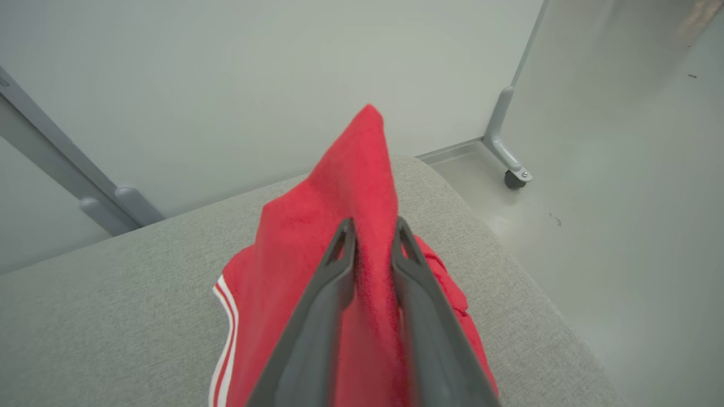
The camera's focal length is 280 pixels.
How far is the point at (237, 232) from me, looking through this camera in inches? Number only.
12.5
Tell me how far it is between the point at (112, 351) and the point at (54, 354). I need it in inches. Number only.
2.4
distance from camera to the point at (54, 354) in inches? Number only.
9.0
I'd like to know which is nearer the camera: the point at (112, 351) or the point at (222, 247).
point at (112, 351)
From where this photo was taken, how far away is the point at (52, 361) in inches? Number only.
8.9
